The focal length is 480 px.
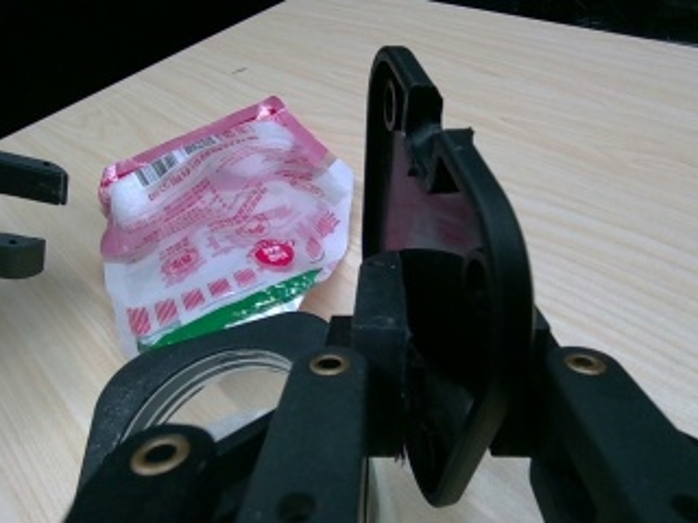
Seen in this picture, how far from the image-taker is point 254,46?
51.7 centimetres

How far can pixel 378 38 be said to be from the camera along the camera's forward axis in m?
0.478

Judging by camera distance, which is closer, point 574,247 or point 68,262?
point 574,247

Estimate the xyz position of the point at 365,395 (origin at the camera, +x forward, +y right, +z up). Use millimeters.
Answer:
(65, 2, -18)

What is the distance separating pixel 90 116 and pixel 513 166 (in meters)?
0.396

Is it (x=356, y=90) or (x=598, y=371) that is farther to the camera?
(x=356, y=90)

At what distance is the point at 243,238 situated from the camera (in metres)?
0.266

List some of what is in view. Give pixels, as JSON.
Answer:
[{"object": "black lid", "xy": [452, 284]}]

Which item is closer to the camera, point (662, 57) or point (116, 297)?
point (116, 297)

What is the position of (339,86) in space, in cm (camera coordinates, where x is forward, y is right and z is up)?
(42.3, -0.8, 15.6)

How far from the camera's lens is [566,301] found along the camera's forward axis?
9.02 inches

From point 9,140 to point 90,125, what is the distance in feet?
0.254

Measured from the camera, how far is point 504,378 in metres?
0.062

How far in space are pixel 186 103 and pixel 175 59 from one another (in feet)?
0.371

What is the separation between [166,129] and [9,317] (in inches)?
7.82

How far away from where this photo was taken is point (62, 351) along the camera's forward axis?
0.894 feet

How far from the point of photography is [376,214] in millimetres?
108

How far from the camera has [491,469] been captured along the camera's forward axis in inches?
7.25
